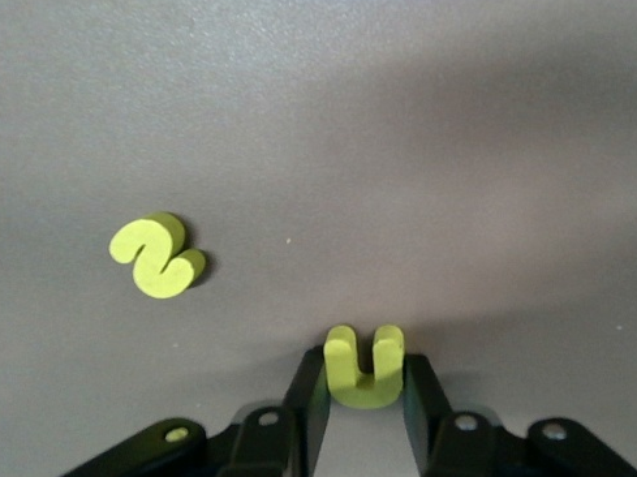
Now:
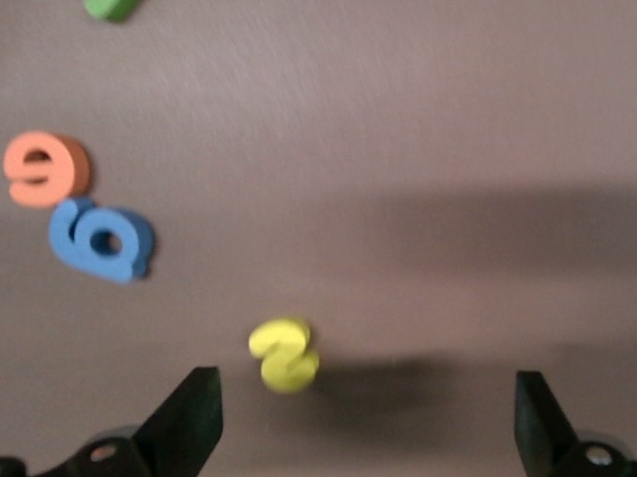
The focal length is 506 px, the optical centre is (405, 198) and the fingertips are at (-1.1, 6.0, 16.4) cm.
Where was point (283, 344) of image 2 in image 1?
[149, 244]
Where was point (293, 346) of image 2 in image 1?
[159, 244]
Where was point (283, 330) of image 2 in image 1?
[150, 230]
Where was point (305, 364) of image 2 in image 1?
[178, 263]
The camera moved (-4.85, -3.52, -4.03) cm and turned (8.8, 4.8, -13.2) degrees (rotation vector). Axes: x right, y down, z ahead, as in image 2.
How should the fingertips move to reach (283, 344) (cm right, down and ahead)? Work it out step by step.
Same point in image 1: (149, 244)
Lens distortion: small
With the camera's turn undone = (149, 244) rotated by (-8.8, -4.8, 13.2) degrees = (75, 258)
Shift in x = 75 - 283 = -208 px
Pixels from centre = 75 - 405 = -330 px
Depth = (focal length × move right - pixels from centre × move ahead) / shift = (506 × (-4.85) - (-330) × (-4.03)) / (-208) = (-2454.1 - 1329.9) / (-208) = -3784 / (-208) = 18.2 cm
Right of the camera = (x - centre x) × depth / focal length = (283 - 405) × 18.2 / 506 = -4.4 cm
Down from the camera = (y - centre y) × depth / focal length = (344 - 198) × 18.2 / 506 = 5.3 cm
From the fingertips = (right, down, depth) - fingertips = (-4.4, 5.3, 18.2) - (-1.1, 6.0, 16.4) = (-3.3, -0.7, 1.8) cm
If I closed now, would that point be between the fingertips? no
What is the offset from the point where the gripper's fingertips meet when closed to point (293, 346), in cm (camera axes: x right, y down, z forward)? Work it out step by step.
Same point in image 1: (159, 244)
Lens distortion: small
With the camera's turn undone = (159, 244) rotated by (-8.8, -4.8, 13.2) degrees = (86, 260)
Shift in x = 86 - 293 = -207 px
Pixels from centre = 86 - 405 = -319 px
Depth = (focal length × move right - pixels from centre × move ahead) / shift = (506 × (-4.85) - (-319) × (-4.03)) / (-207) = (-2454.1 - 1285.57) / (-207) = -3739.67 / (-207) = 18.1 cm
Right of the camera = (x - centre x) × depth / focal length = (293 - 405) × 18.1 / 506 = -4.0 cm
Down from the camera = (y - centre y) × depth / focal length = (346 - 198) × 18.1 / 506 = 5.3 cm
From the fingertips = (right, down, depth) - fingertips = (-4.0, 5.3, 18.1) - (-1.1, 6.0, 16.4) = (-2.9, -0.7, 1.7) cm
If I closed now, would that point be between the fingertips? no
